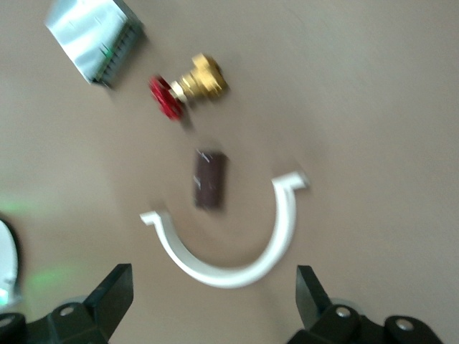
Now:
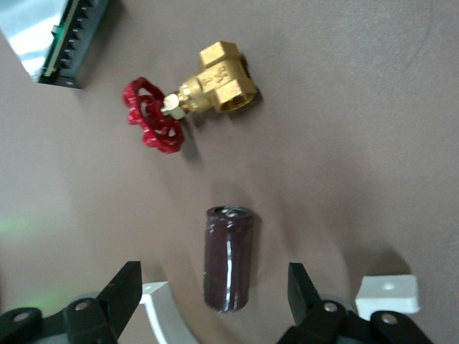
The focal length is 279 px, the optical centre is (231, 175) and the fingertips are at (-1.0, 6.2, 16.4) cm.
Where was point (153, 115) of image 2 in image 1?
[166, 96]
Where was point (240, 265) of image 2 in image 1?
[215, 179]
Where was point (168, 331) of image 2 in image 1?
[170, 240]
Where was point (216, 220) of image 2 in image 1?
[201, 153]
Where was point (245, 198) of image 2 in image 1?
[219, 146]
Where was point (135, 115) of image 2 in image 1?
[156, 95]
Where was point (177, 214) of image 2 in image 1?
[176, 162]
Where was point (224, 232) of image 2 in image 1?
[205, 159]
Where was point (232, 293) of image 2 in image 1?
[210, 196]
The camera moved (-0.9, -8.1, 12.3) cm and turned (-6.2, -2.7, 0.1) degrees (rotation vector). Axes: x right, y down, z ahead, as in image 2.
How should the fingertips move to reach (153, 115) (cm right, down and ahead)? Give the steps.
Match in image 1: (166, 96)
Lens distortion: small
Corrected for the turn = (166, 96) rotated by (6.2, 2.7, -0.1) degrees = (177, 63)
Parallax in y = 63 - 115 = -52 px
Pixels from centre = 63 - 175 = -112 px
Depth = (focal length * move down - pixels from centre * move ahead) / parallax = (279 * (-8.1) - (-112) * 12.3) / (-52) = (-2259.9 - (-1377.6)) / (-52) = -882.3 / (-52) = 17.0 cm
Right of the camera = (x - centre x) * depth / focal length = (153 - 231) * 17.0 / 279 = -4.8 cm
Down from the camera = (y - centre y) * depth / focal length = (115 - 175) * 17.0 / 279 = -3.7 cm
From the fingertips = (right, down, depth) - fingertips = (-4.8, -3.7, 17.0) - (-1.0, 6.2, 16.4) = (-3.8, -9.9, 0.6) cm
Between the fingers? no
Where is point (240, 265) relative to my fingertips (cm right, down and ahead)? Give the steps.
Match in image 1: (215, 179)
Lens distortion: small
Corrected for the turn = (215, 179) rotated by (6.2, 2.7, -0.1) degrees = (228, 149)
Parallax in y = 149 - 265 = -116 px
Pixels from centre = 149 - 175 = -26 px
Depth = (focal length * move down - pixels from centre * move ahead) / parallax = (279 * (-8.1) - (-26) * 12.3) / (-116) = (-2259.9 - (-319.8)) / (-116) = -1940.1 / (-116) = 16.7 cm
Right of the camera = (x - centre x) * depth / focal length = (240 - 231) * 16.7 / 279 = 0.5 cm
Down from the camera = (y - centre y) * depth / focal length = (265 - 175) * 16.7 / 279 = 5.4 cm
From the fingertips = (right, down, depth) - fingertips = (0.5, 5.4, 16.7) - (-1.0, 6.2, 16.4) = (1.5, -0.8, 0.3) cm
Between the fingers? yes
